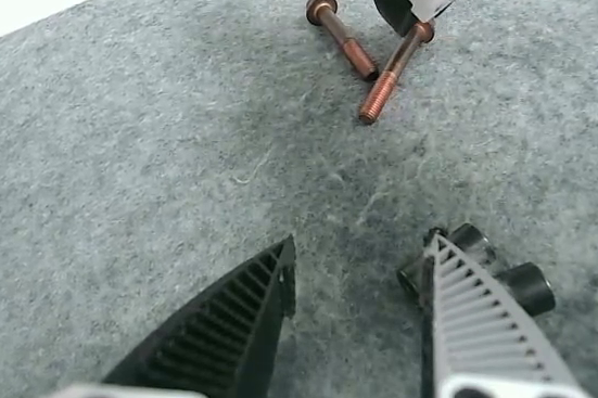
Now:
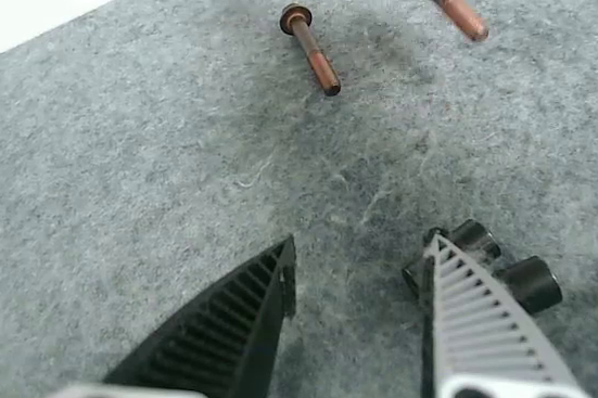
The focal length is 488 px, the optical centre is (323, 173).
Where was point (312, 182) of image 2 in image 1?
[308, 181]
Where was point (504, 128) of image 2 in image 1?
[502, 134]
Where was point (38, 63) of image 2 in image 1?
[34, 50]
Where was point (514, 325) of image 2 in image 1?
on the gripper
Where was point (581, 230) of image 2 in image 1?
[575, 238]
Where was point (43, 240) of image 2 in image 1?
[35, 229]
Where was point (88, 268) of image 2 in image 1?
[80, 259]
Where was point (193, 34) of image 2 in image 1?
[193, 27]
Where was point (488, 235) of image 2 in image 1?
[484, 240]
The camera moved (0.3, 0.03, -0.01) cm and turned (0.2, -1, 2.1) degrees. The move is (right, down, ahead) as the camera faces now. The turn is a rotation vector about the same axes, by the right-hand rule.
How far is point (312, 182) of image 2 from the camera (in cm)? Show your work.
In image 1: (308, 181)
Lens distortion: small
Corrected for the turn = (308, 181) rotated by (-0.2, 1, -2.1) degrees = (317, 183)
Disparity in x = 317 - 312 = 5 px, too small to triangulate
Depth by eye ≈ 23.3 cm
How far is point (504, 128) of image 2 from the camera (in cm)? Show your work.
In image 1: (502, 134)
Lens distortion: small
Corrected for the turn = (502, 134) rotated by (-0.2, 1, -2.1) degrees = (510, 129)
Disparity in x = 510 - 504 = 6 px, too small to triangulate
Depth by eye ≈ 22.6 cm
